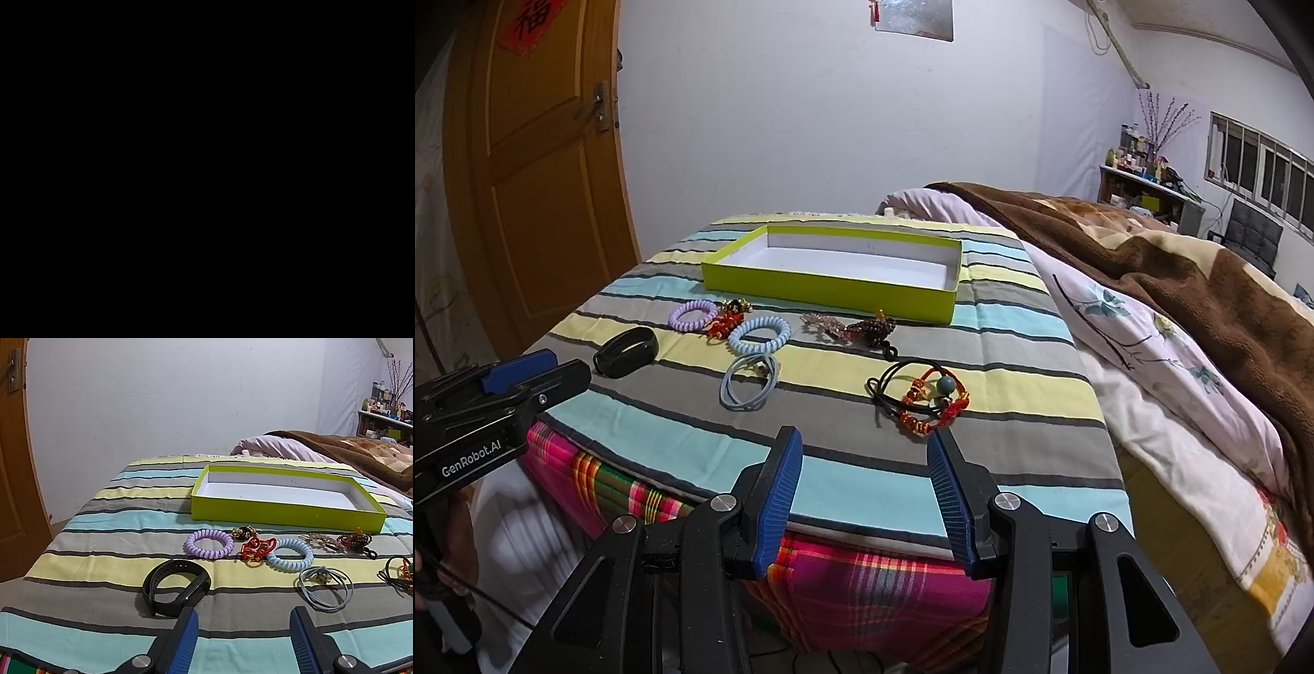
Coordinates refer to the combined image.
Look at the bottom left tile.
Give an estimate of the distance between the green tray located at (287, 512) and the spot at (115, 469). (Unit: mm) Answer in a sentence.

As the crow flies, the green tray located at (287, 512) to the spot at (115, 469) is 1228 millimetres.

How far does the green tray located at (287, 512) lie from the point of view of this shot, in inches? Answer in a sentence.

In camera coordinates, the green tray located at (287, 512) has a depth of 12.2 inches.

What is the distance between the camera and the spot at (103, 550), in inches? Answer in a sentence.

The camera sees the spot at (103, 550) at a depth of 10.8 inches.

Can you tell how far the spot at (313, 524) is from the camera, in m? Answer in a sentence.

From the viewpoint of this photo, the spot at (313, 524) is 0.311 metres away.

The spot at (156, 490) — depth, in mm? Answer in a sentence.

The camera sees the spot at (156, 490) at a depth of 435 millimetres.

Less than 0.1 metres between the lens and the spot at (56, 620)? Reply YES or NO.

NO

